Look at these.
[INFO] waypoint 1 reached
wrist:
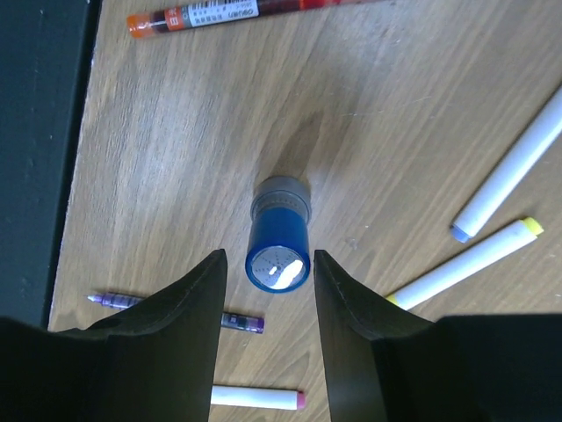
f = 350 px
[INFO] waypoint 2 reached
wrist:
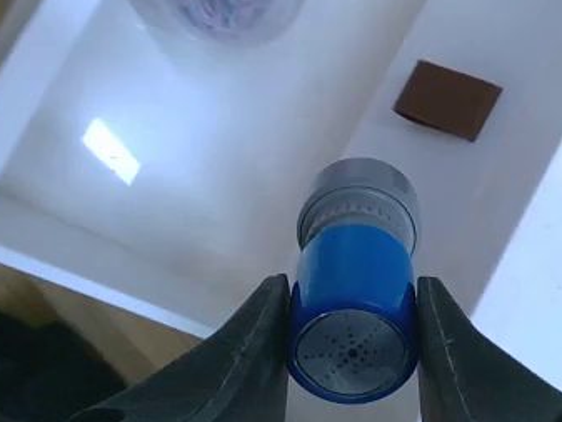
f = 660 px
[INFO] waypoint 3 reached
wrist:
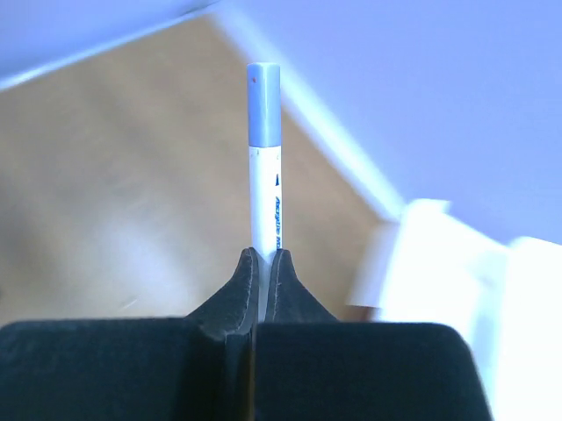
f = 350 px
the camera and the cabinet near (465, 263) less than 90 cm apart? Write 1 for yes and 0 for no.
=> 1
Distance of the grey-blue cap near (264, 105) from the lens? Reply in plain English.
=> Along the camera's viewing axis, the grey-blue cap near (264, 105) is 12.2 cm out.
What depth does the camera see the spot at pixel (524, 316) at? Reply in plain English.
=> The camera sees the spot at pixel (524, 316) at a depth of 30.1 cm.
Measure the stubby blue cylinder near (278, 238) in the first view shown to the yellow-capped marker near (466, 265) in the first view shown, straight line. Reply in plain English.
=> The real-world distance between the stubby blue cylinder near (278, 238) in the first view shown and the yellow-capped marker near (466, 265) in the first view shown is approximately 13.2 cm.
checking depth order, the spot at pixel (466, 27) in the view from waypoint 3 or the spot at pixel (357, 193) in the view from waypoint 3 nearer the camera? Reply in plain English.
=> Looking at the spot at pixel (466, 27) in the view from waypoint 3 and the spot at pixel (357, 193) in the view from waypoint 3, the camera sits closer to the spot at pixel (466, 27) in the view from waypoint 3.
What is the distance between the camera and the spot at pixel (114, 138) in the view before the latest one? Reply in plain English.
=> The z-distance from the camera to the spot at pixel (114, 138) in the view before the latest one is 30.0 cm.
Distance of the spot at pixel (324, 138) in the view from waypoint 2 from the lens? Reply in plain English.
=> The depth of the spot at pixel (324, 138) in the view from waypoint 2 is 33.4 cm.
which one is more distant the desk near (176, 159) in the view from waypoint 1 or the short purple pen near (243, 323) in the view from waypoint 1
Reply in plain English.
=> When the desk near (176, 159) in the view from waypoint 1 and the short purple pen near (243, 323) in the view from waypoint 1 are compared by camera distance, the farther is the short purple pen.
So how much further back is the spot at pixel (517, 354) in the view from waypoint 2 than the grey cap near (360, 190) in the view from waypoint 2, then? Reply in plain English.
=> The extra depth of the spot at pixel (517, 354) in the view from waypoint 2 over the grey cap near (360, 190) in the view from waypoint 2 is 5.2 cm.
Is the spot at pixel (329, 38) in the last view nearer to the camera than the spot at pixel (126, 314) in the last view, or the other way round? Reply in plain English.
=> Checking the spot at pixel (126, 314) in the last view against the spot at pixel (329, 38) in the last view, the one with less depth is the spot at pixel (126, 314) in the last view.
